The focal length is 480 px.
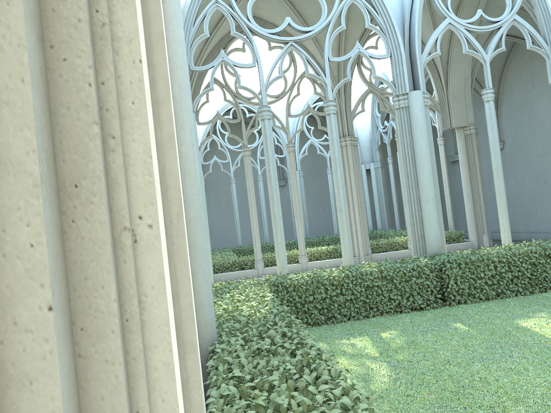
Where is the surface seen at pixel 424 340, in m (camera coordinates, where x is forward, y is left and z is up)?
(6.37, -1.99, -1.78)

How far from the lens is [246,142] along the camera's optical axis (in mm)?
13649

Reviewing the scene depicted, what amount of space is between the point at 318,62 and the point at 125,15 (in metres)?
14.1

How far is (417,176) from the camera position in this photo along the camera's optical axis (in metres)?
9.23

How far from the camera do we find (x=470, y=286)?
8.38 m

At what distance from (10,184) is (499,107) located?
2167 cm

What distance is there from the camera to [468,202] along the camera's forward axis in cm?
1439

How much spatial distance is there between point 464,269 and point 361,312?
1.96 metres

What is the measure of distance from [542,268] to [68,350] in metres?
9.67

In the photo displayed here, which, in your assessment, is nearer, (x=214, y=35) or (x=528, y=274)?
(x=528, y=274)

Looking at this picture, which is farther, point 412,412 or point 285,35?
point 285,35

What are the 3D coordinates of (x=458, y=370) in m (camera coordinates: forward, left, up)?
(5.13, -1.97, -1.76)

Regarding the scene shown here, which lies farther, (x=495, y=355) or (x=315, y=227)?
(x=315, y=227)

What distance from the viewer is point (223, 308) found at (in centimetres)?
581

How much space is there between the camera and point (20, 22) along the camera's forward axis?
1.18 ft

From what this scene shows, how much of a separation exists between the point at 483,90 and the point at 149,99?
10443mm

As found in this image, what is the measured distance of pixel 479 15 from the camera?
9655 millimetres

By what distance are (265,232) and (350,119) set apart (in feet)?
30.5

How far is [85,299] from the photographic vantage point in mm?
397

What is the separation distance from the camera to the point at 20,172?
35 cm

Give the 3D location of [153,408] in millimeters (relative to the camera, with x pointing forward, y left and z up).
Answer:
(425, 109, -180)

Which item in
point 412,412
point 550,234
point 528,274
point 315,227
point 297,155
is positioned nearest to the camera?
point 412,412

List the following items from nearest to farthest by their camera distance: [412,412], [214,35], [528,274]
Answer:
[412,412] → [528,274] → [214,35]
